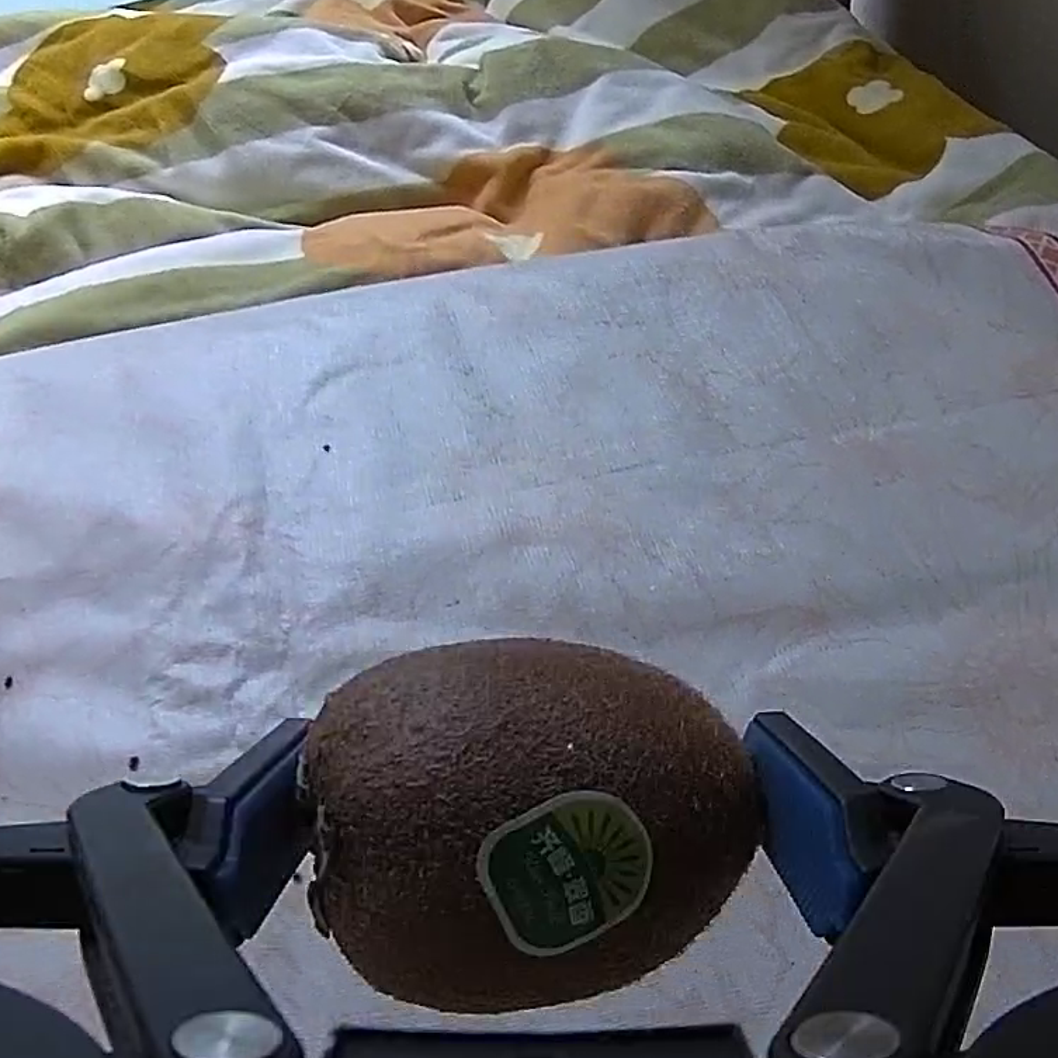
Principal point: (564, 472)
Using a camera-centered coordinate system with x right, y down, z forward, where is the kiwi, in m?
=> (0.000, 0.035, 0.114)
